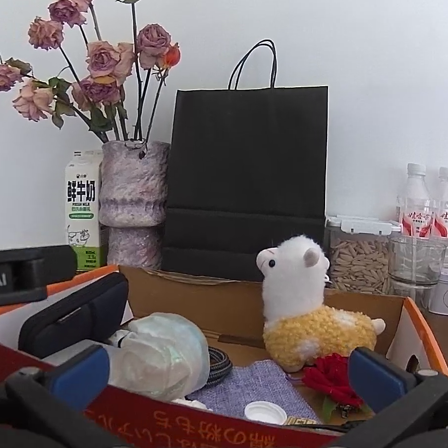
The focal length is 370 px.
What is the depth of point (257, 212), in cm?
55.7
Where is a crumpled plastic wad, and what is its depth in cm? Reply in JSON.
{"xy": [160, 355], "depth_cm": 21.7}
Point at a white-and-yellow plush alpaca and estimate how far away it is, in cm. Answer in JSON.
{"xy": [308, 320], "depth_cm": 31.5}
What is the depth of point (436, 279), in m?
0.480
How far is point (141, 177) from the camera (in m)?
0.593
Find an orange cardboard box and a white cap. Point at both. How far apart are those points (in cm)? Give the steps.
Orange cardboard box: at (420, 340), depth ≈ 25.1 cm
White cap: at (264, 412), depth ≈ 25.2 cm
Difference in the image plane ≈ 13.0 cm
Depth difference = 25.2 - 25.1 = 0.1 cm
Distance = sqrt(difference in the image plane^2 + depth difference^2) = sqrt(13.0^2 + 0.1^2) = 13.0 cm
